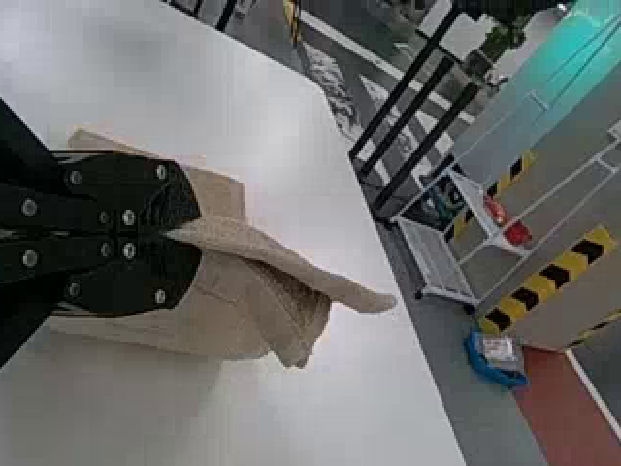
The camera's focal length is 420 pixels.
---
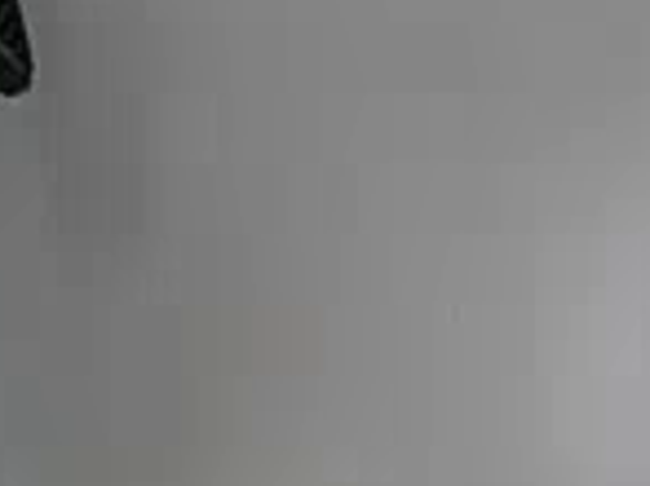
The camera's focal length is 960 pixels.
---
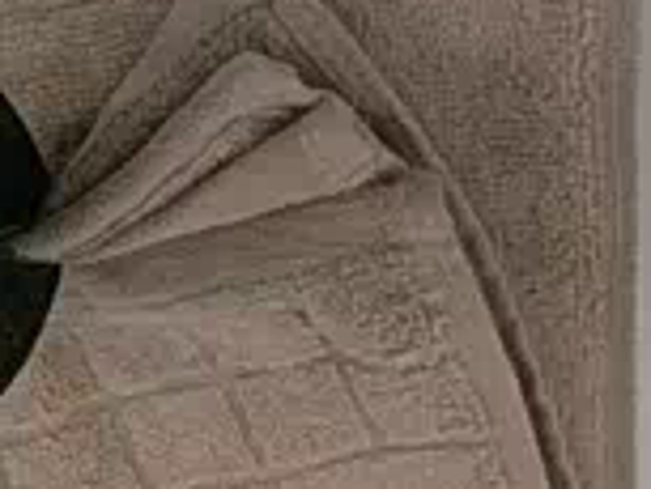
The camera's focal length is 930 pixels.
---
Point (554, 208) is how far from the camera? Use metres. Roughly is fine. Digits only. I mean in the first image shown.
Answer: 2.1
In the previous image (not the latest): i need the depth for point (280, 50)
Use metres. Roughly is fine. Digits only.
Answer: 0.2
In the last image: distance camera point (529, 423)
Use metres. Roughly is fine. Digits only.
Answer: 0.2
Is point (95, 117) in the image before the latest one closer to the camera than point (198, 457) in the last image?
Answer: yes
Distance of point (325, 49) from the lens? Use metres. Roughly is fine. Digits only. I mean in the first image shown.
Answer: 4.6
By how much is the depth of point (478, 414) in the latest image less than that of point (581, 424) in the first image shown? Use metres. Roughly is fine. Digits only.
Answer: 1.9
